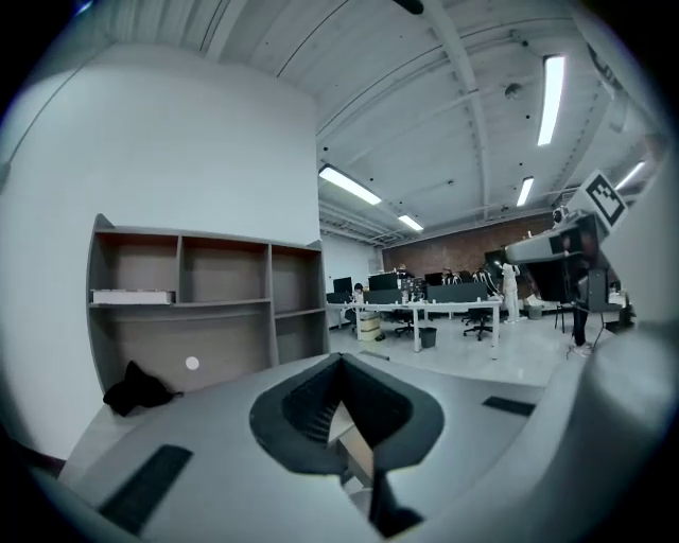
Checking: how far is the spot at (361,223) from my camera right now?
4135 millimetres
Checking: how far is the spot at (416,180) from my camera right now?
2598 millimetres
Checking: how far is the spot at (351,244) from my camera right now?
5358 millimetres
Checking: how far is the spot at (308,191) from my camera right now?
914 millimetres
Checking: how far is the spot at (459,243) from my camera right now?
4206 millimetres
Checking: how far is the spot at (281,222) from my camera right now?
771 millimetres
